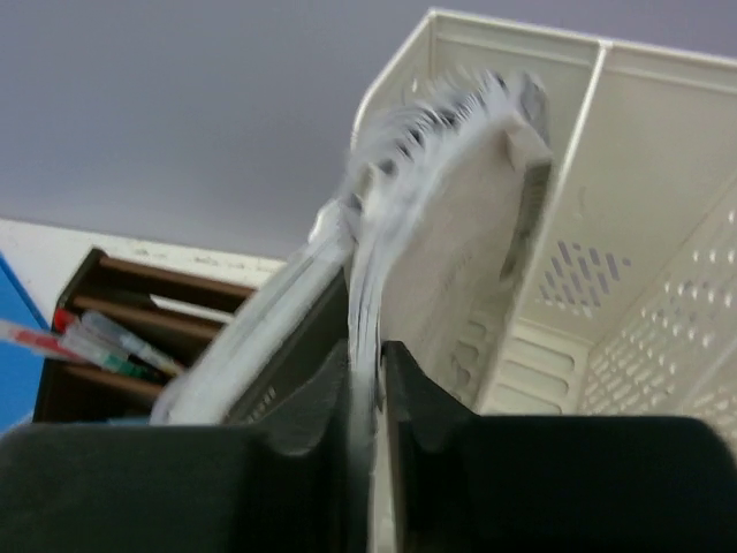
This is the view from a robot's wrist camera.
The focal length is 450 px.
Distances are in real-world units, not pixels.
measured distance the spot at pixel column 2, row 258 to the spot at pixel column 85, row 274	11 inches
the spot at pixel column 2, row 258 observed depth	20 inches
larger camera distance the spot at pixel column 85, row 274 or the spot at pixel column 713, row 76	the spot at pixel column 85, row 274
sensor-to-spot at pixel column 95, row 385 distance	13 inches
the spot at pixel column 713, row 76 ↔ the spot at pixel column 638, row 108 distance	1 inch
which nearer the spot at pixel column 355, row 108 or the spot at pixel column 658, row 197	the spot at pixel column 658, row 197
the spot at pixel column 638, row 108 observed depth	8 inches
